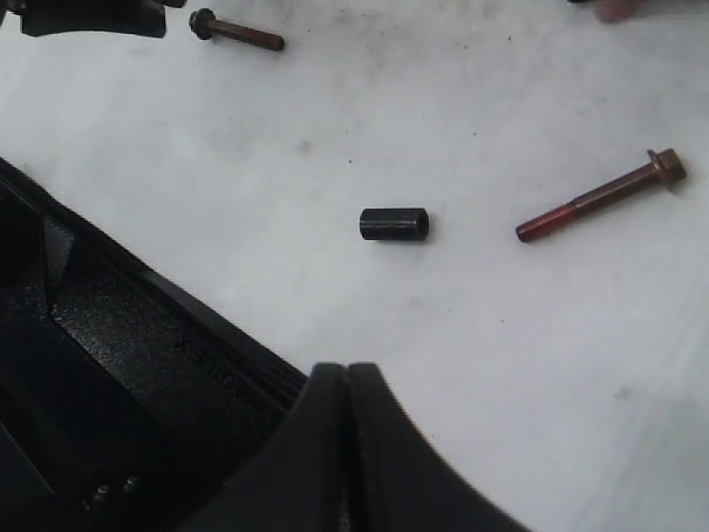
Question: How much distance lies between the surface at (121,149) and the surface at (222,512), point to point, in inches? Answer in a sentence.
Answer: It comes to 16.0in.

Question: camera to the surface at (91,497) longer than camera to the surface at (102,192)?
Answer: no

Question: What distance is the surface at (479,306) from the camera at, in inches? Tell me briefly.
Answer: Roughly 11.3in from the viewpoint.

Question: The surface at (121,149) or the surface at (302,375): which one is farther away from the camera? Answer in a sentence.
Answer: The surface at (121,149) is further away.

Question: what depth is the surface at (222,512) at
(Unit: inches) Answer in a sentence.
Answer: It's roughly 2.6in from the lens.

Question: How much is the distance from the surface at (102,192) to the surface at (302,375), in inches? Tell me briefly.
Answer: Just about 8.7in.

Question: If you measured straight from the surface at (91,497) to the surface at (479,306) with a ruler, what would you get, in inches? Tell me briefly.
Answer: 9.8in

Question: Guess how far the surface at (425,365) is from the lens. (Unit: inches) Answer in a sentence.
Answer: The camera is 11.7in from the surface at (425,365).

